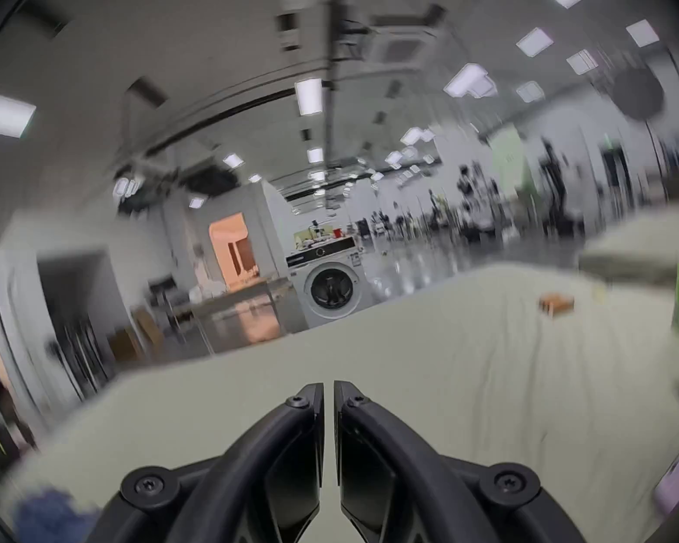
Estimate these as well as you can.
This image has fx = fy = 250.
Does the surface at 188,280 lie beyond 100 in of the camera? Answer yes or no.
yes

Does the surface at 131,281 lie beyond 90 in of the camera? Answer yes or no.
yes

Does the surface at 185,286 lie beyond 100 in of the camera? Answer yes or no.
yes

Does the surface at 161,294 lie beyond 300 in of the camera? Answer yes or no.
no

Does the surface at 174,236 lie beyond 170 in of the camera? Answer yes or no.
yes

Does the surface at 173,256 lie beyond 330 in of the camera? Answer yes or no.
no

